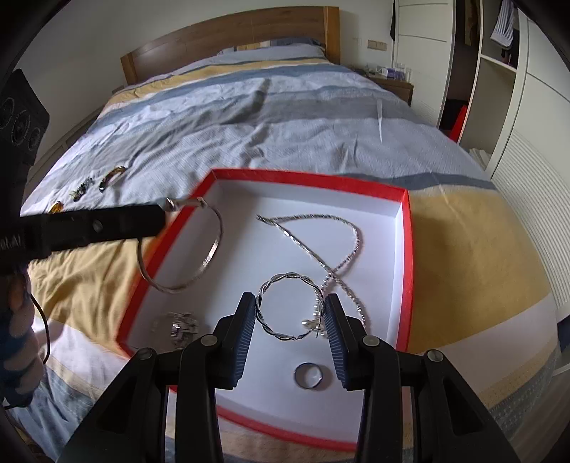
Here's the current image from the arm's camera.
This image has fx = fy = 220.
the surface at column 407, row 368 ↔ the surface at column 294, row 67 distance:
1184 millimetres.
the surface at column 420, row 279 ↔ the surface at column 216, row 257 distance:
188 millimetres.
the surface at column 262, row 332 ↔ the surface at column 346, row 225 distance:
125 millimetres.
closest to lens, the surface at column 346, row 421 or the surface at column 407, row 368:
The surface at column 407, row 368.
